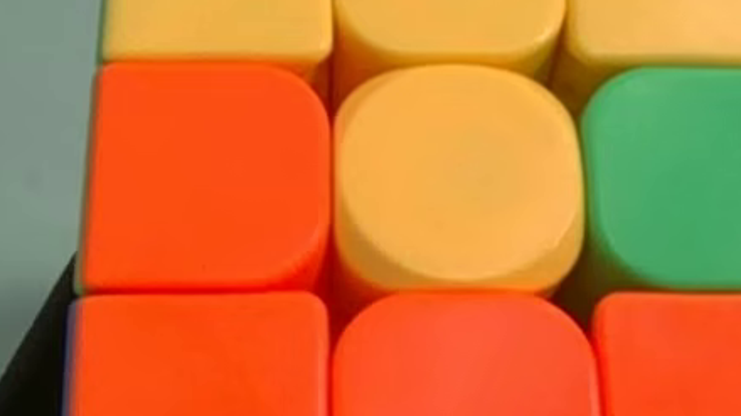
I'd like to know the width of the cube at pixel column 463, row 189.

about 2.0 cm

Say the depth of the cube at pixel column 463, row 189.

about 8.5 cm

